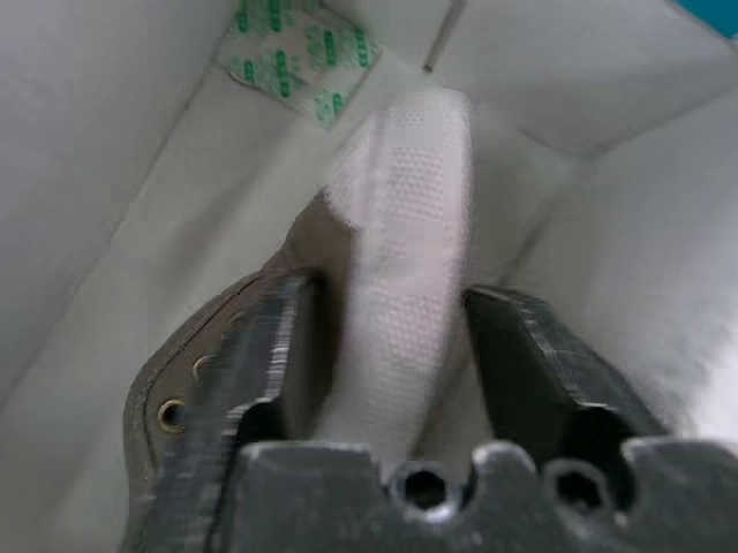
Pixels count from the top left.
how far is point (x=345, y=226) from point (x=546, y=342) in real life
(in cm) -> 4.4 centimetres
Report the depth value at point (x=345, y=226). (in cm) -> 9.4 centimetres
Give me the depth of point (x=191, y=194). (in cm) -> 17.6 centimetres
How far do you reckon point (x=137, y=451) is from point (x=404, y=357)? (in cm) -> 6.1 centimetres
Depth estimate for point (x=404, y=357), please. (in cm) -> 8.9 centimetres
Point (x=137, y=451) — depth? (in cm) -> 9.7 centimetres
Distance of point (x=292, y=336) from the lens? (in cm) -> 7.5 centimetres
